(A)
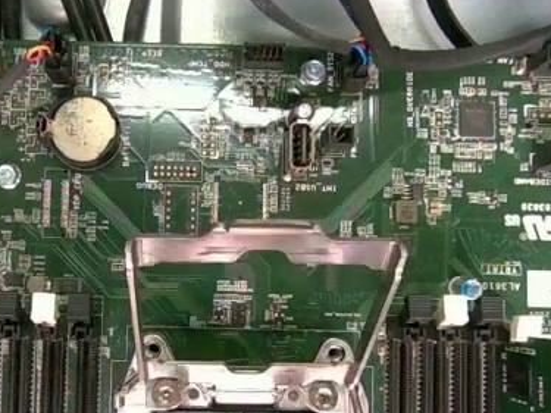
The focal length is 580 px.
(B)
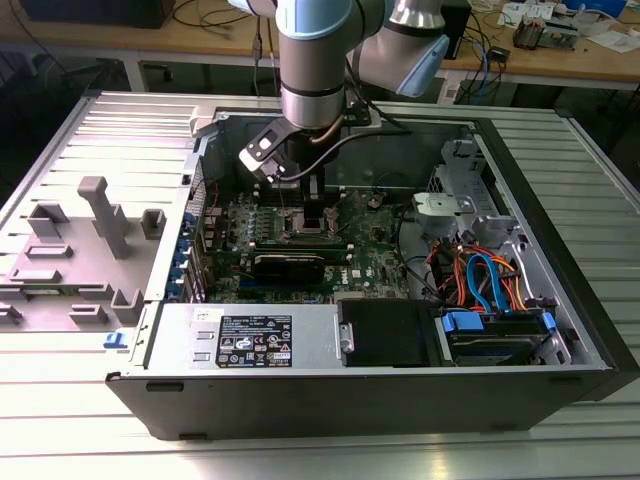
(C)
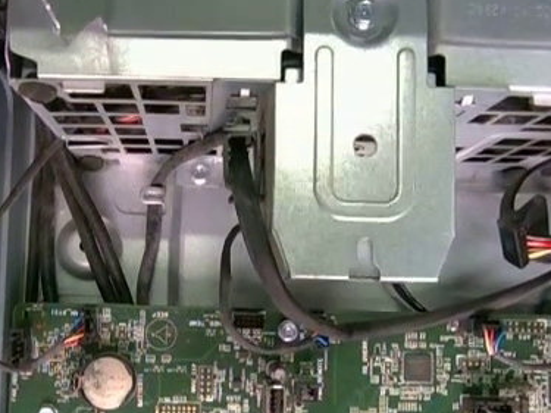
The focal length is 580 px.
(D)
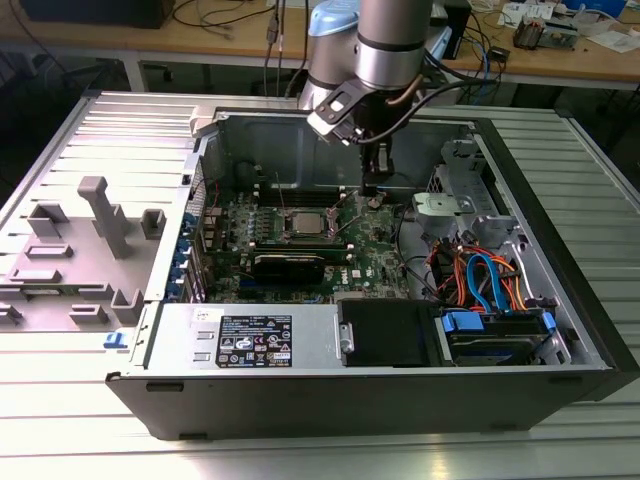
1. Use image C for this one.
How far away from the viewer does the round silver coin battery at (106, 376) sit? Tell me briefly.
Roughly 22.5 centimetres from the viewpoint.
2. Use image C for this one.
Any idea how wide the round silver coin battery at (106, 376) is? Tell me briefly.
The round silver coin battery at (106, 376): about 2.3 centimetres.
